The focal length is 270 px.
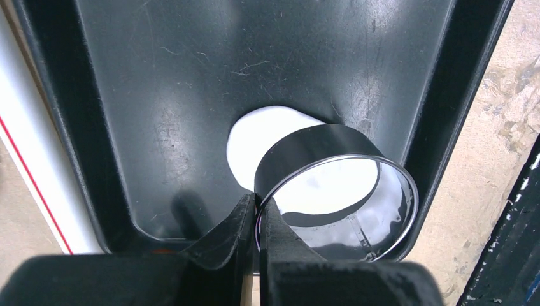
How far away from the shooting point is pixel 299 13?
154 mm

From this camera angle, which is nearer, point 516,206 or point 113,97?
point 113,97

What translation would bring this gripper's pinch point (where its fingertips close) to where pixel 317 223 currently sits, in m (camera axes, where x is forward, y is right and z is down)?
(0.045, 0.038, 0.024)

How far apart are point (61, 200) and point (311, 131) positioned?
0.168m

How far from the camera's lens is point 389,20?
15.7 cm

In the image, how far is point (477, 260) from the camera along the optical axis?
263 mm

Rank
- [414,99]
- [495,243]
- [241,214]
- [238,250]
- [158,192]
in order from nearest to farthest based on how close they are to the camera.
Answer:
1. [238,250]
2. [241,214]
3. [414,99]
4. [158,192]
5. [495,243]

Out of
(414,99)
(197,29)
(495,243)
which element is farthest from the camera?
(495,243)

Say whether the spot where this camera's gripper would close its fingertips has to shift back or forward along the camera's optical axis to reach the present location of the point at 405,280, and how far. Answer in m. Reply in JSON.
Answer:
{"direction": "back", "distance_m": 0.116}

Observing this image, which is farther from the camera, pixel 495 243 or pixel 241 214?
pixel 495 243

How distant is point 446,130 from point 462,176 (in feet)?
0.220

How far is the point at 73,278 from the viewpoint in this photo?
31 millimetres

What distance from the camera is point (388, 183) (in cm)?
17.1

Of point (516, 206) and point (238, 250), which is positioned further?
point (516, 206)

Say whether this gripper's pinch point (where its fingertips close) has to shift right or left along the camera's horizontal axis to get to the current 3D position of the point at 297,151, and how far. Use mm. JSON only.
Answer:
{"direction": "right", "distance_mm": 19}

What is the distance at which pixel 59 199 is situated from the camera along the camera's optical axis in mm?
176

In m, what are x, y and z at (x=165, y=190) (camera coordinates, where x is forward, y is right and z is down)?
(0.207, -0.083, 0.027)

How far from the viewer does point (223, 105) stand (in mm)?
178

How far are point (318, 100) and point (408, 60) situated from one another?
0.197 ft

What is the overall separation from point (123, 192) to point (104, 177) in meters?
0.022

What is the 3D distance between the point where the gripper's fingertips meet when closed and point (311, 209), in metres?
0.058

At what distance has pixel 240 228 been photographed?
0.312ft

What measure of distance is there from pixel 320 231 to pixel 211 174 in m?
0.088

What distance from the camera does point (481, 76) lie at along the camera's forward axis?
0.502ft

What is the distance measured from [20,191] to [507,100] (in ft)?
1.169

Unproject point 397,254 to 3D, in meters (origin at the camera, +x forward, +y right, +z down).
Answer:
(0.222, 0.100, 0.081)

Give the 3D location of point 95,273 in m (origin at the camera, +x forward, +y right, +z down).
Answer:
(0.032, -0.021, 0.014)
